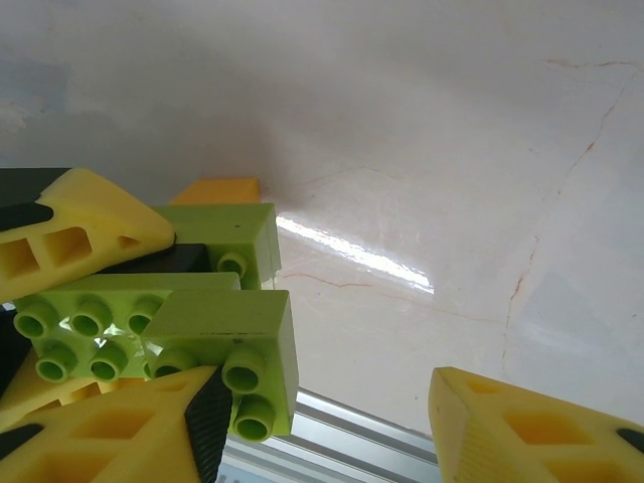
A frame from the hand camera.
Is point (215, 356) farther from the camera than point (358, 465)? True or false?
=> false
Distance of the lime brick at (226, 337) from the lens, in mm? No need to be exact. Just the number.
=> 87
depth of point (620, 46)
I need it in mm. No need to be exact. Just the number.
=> 162
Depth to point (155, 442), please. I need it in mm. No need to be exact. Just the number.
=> 60
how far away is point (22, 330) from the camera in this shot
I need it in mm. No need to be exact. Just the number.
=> 109
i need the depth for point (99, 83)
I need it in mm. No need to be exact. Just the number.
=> 190
